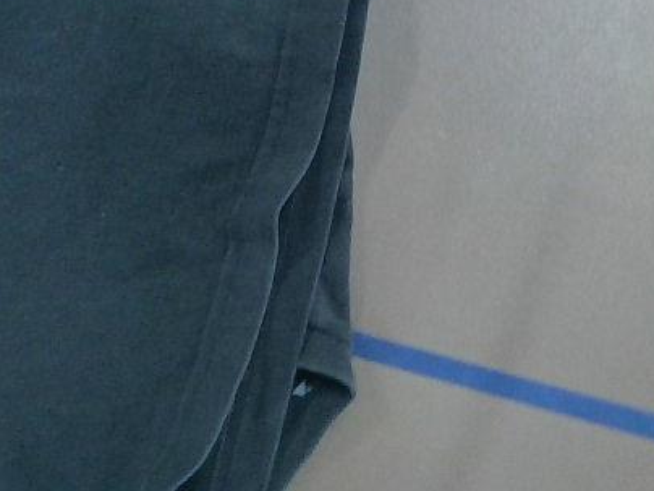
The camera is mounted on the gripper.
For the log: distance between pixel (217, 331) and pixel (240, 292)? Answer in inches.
0.7 in
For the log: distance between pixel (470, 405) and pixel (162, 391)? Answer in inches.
4.6 in
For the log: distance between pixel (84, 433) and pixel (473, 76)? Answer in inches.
8.1 in
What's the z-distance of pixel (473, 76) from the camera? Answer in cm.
29.6 cm
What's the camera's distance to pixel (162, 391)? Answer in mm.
283 mm
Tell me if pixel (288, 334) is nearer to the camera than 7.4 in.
no
